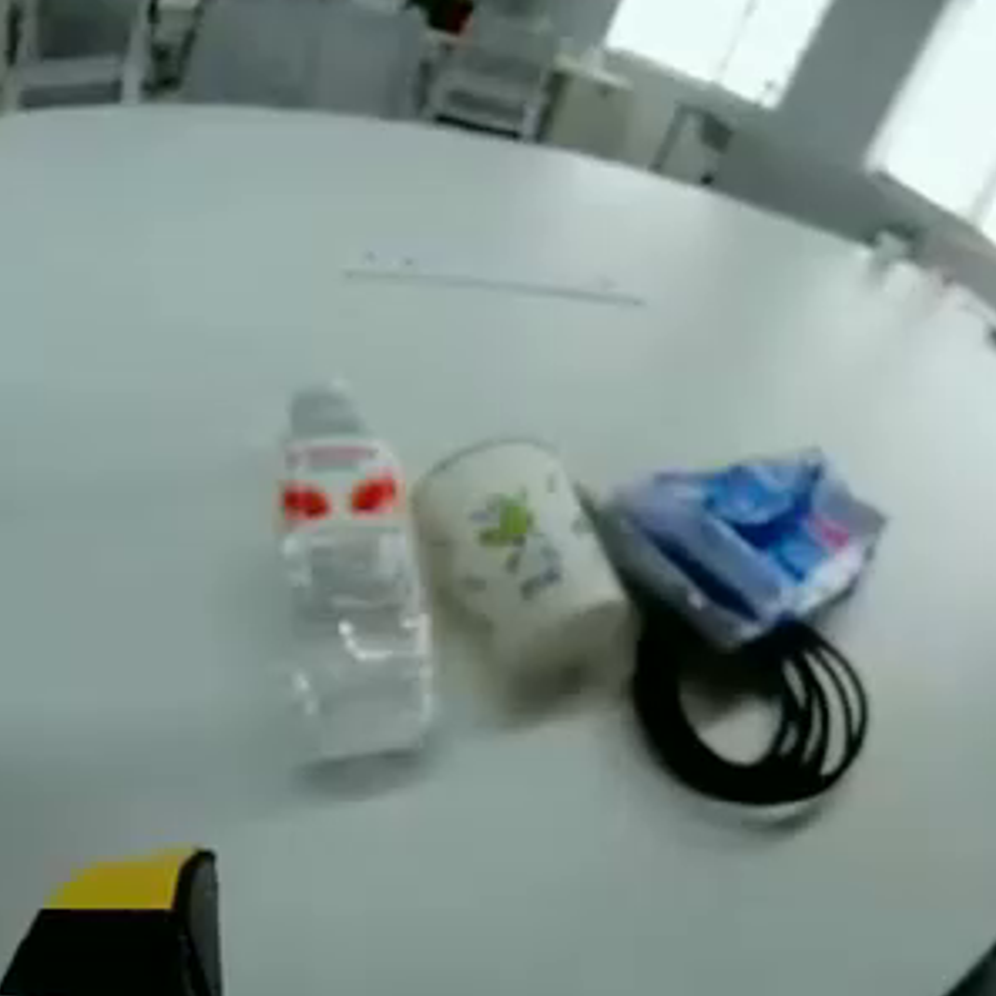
the white cup width (cm): 6.0
the blue plastic bag depth value (cm): 33.1
the white cup long side (cm): 9.8
the wide white table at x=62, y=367 camera depth (cm): 31.4
